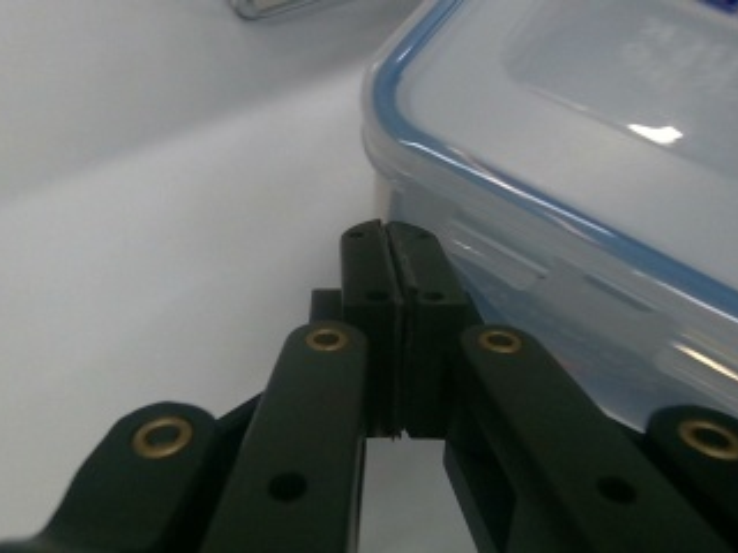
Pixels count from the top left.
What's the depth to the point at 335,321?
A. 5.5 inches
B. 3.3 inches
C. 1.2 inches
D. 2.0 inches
B
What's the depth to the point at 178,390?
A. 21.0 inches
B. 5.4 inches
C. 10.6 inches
B
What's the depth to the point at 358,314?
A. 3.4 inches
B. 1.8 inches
A
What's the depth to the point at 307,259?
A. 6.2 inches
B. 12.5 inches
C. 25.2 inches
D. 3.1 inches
A
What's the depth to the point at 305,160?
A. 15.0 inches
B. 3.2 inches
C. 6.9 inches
C
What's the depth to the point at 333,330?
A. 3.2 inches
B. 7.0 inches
A
